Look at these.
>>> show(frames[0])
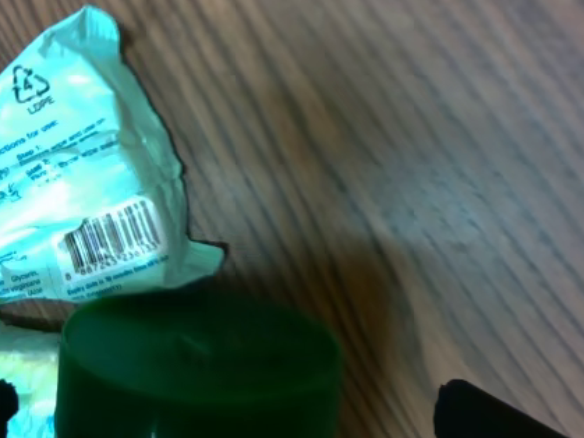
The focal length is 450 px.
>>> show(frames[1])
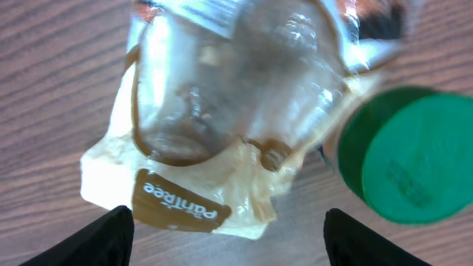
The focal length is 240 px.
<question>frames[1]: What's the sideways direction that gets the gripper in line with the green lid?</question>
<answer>Right.</answer>
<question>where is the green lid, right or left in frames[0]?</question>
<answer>Left.</answer>
